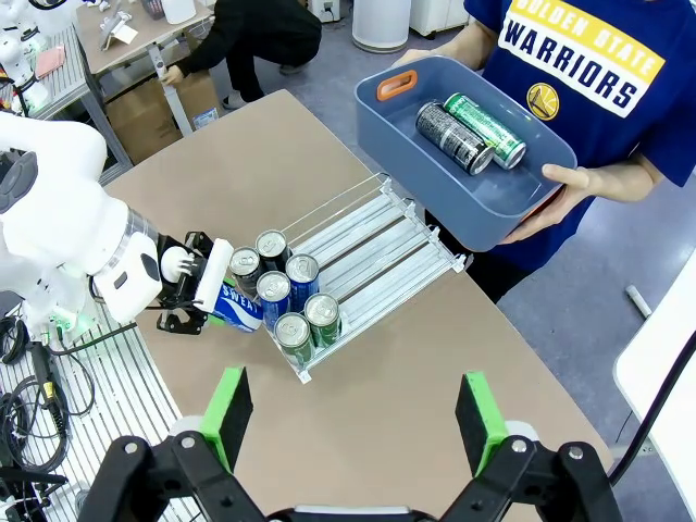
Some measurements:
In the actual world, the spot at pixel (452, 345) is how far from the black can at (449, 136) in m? 0.369 m.
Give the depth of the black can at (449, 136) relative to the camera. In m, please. 0.524 m.
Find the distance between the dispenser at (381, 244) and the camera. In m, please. 0.772 m.
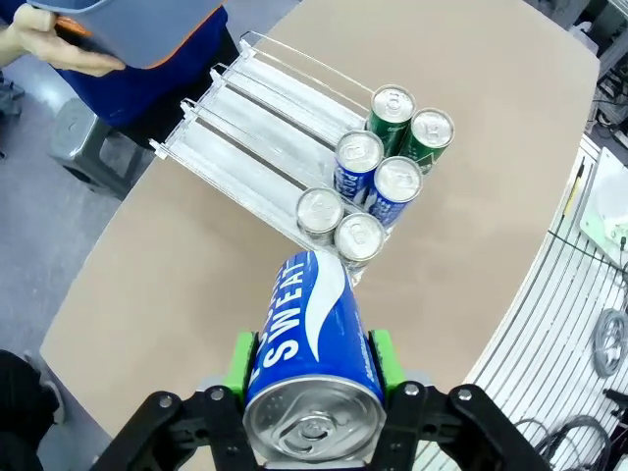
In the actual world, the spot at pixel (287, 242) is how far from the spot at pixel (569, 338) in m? 0.613 m.
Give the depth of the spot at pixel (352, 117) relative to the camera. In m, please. 0.524 m.
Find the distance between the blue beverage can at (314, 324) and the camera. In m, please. 0.126 m.
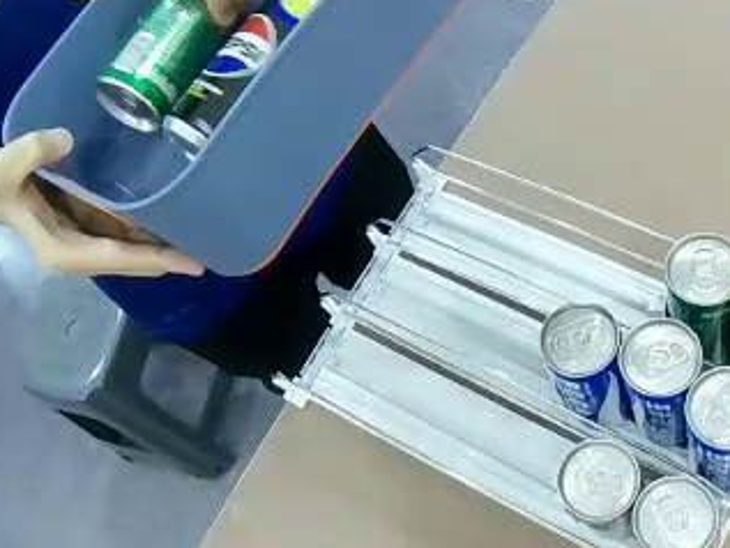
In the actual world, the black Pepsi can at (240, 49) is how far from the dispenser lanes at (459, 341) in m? 0.306 m.
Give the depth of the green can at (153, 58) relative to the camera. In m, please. 0.494 m.
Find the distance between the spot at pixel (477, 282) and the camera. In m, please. 0.697 m.
